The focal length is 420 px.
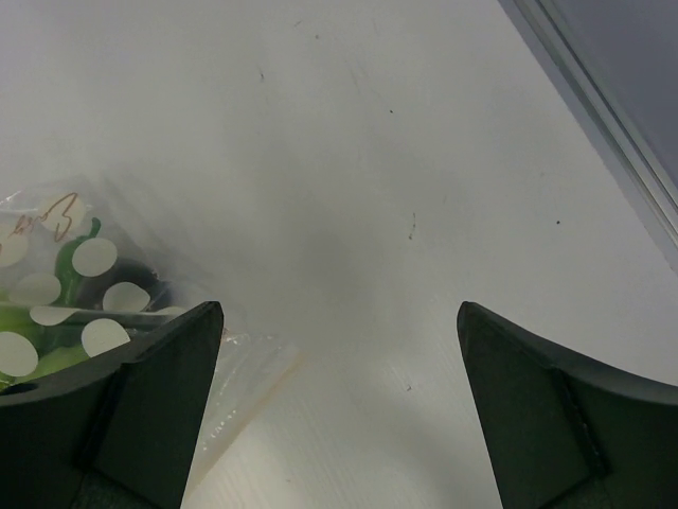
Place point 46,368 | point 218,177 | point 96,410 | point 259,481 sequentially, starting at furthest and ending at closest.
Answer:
1. point 218,177
2. point 259,481
3. point 46,368
4. point 96,410

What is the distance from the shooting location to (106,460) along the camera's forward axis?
0.08 m

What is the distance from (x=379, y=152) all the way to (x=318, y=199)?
67 mm

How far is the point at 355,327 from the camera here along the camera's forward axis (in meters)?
0.34

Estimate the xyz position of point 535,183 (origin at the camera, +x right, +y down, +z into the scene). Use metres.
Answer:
(0.163, -0.064, 0.350)

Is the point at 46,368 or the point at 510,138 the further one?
the point at 510,138

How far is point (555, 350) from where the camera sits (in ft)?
0.33

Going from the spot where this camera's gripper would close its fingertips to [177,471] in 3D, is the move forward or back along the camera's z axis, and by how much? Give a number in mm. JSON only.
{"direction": "back", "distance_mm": 39}

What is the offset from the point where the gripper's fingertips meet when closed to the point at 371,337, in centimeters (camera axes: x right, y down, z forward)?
(2.4, 4.4, 18.6)

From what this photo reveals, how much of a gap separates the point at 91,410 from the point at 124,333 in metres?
0.18

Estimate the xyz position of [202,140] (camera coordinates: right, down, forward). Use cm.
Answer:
(-12.1, -10.2, 35.6)

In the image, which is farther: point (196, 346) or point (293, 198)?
point (293, 198)

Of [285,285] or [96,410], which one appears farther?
[285,285]

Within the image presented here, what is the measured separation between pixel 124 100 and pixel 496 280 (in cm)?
35.5

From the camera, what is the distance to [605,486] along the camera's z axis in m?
0.07

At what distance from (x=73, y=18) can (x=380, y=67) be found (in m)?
0.28

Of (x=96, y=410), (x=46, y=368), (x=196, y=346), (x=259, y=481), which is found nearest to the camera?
(x=96, y=410)

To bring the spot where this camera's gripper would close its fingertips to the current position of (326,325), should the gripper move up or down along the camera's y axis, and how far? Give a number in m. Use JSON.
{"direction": "down", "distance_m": 0.034}

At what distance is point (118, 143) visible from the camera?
14.02 inches

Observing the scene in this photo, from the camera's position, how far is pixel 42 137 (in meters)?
0.36

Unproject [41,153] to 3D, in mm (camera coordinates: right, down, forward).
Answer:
(-261, -92, 355)

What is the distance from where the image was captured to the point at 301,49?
0.37 meters

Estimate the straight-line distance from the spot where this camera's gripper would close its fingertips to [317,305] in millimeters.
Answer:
191

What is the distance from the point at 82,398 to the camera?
0.232 ft

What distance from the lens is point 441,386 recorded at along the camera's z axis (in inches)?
12.99

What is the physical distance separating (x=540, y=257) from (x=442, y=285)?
0.09 metres

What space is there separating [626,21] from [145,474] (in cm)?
47.7
